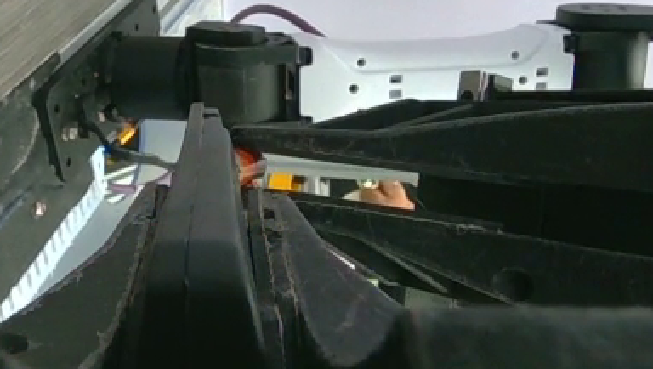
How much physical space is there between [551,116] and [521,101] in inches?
1.41

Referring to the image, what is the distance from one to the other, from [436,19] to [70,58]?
0.44 metres

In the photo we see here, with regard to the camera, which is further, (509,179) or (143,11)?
(143,11)

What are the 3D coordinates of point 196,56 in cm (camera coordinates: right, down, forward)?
(-9.0, -8.7, 49.2)

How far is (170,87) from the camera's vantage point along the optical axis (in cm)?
50.7

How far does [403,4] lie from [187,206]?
2.363 ft

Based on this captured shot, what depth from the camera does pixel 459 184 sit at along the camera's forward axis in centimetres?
21.4

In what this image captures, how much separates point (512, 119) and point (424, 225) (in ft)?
0.12

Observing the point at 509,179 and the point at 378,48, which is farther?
the point at 378,48

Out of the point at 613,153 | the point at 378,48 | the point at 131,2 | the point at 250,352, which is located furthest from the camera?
the point at 131,2

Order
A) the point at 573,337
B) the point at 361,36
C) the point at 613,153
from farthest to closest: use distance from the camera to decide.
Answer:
the point at 361,36, the point at 613,153, the point at 573,337

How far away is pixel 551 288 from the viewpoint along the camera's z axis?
19.3cm

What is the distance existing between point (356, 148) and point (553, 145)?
1.94 inches

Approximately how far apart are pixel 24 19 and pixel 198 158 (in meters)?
0.35

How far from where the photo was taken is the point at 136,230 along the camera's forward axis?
11.0 cm

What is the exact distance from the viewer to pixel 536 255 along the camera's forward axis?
0.634ft

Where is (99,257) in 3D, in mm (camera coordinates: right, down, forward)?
(-31, 10, 99)

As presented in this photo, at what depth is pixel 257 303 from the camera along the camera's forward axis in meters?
0.09

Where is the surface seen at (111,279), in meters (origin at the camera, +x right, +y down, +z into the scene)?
(-0.027, 0.012, 0.091)

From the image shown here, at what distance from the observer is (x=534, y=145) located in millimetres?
193

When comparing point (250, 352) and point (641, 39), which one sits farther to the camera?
point (641, 39)

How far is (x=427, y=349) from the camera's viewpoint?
0.04 m

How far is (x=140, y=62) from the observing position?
0.51 meters
